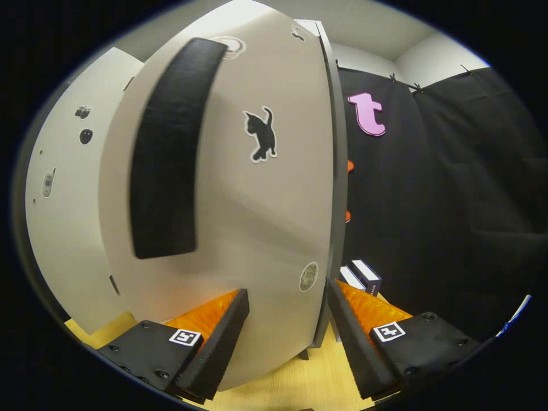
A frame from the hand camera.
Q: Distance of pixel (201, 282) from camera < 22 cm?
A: Yes.
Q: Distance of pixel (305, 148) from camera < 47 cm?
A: Yes.
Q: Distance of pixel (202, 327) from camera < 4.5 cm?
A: No.
